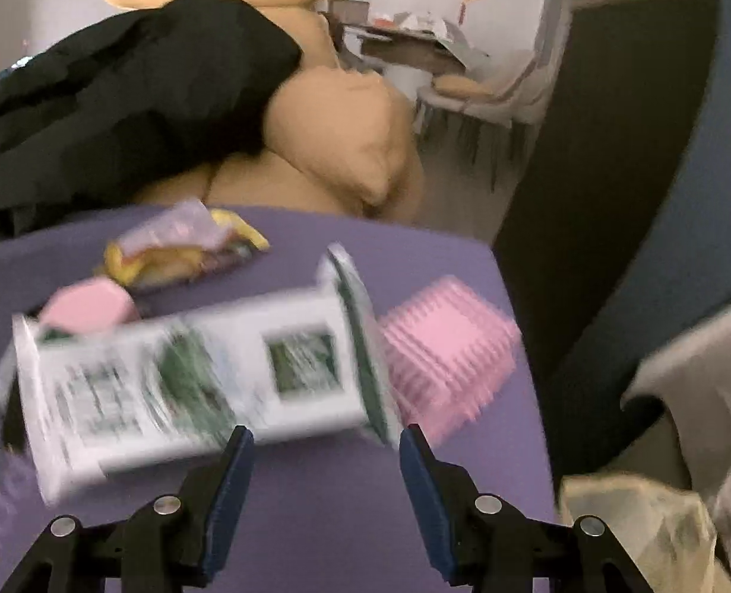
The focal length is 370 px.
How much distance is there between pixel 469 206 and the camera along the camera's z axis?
180.2 centimetres

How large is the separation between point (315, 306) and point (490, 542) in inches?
3.99

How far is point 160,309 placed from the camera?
20.2 cm

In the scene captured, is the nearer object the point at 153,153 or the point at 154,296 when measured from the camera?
the point at 154,296

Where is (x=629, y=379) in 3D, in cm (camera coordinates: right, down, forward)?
(28.7, 7.7, 31.3)

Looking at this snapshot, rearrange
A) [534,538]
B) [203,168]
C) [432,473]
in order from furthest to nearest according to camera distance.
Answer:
[203,168]
[432,473]
[534,538]

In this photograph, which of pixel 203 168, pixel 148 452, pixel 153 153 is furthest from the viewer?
pixel 203 168

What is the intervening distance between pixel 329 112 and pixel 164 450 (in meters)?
0.37

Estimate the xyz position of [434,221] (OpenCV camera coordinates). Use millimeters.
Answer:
(313, -339, 1607)

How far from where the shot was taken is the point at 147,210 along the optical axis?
11.38 inches

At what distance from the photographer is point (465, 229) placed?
1.61 meters

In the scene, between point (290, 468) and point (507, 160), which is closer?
point (290, 468)

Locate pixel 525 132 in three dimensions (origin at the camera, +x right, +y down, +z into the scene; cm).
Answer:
(122.7, -127.0, 240.9)

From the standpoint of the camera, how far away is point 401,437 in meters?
0.11

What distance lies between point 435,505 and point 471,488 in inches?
0.47

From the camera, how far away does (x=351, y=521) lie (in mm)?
127

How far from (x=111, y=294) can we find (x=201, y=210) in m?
0.12

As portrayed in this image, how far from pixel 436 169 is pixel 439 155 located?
1.026 feet

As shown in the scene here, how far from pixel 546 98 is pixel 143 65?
2.55 meters

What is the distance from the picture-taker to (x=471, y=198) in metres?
1.88

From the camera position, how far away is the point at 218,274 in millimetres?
233

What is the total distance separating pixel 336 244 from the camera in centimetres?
27.3
